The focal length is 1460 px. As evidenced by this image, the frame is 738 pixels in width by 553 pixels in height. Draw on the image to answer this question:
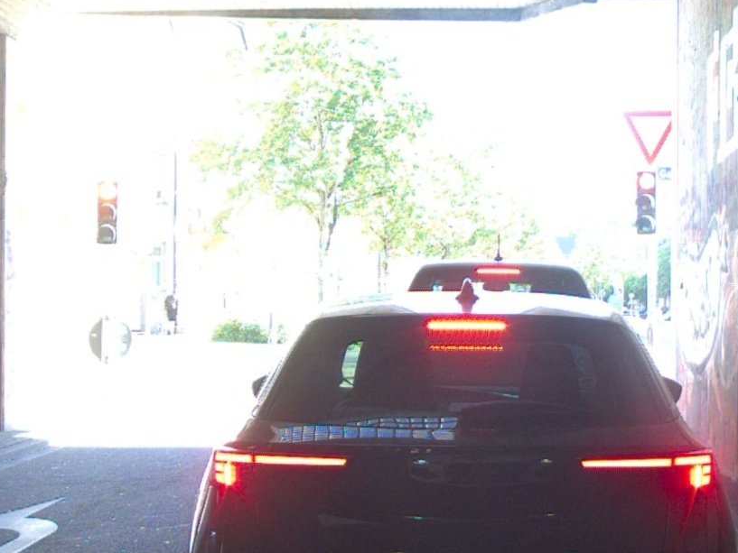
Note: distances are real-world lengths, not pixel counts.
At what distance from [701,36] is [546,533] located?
10.7 meters

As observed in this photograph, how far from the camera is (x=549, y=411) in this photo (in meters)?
4.36

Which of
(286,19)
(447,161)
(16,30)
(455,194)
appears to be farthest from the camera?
(447,161)

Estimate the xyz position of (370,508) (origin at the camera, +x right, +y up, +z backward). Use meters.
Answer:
(0.01, -0.65, -4.31)

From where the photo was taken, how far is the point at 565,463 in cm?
424

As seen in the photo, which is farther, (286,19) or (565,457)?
(286,19)

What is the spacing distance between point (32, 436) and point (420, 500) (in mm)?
11807

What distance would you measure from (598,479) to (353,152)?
5362 centimetres

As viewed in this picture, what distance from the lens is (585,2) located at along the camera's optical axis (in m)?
16.4

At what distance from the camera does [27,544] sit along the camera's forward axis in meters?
9.21

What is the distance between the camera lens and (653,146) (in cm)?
1938

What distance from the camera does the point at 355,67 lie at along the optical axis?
5510 cm

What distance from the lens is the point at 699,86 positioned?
14.2 metres

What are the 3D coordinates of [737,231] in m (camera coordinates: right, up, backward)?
(3.09, 0.36, -12.01)

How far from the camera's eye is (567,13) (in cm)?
1680

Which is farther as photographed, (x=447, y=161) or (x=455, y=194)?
(x=447, y=161)

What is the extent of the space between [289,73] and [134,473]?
42.1 meters

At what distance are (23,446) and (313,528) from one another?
35.2ft

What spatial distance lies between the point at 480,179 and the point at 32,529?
223ft

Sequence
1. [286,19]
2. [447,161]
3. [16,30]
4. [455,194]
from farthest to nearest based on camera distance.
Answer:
[447,161] > [455,194] > [286,19] > [16,30]

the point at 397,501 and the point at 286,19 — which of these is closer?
the point at 397,501

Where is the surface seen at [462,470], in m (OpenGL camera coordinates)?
(0.27, -0.54, -4.26)

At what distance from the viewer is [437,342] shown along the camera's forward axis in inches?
186
